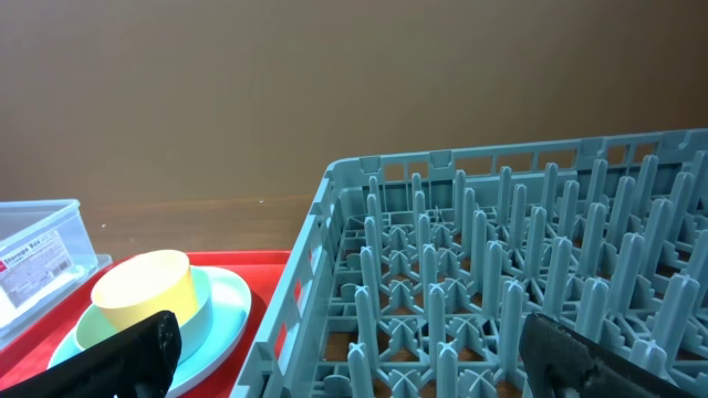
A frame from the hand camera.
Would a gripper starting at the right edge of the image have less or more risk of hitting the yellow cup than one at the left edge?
Less
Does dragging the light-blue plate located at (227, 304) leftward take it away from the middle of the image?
Yes
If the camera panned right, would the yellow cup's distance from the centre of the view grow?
Yes
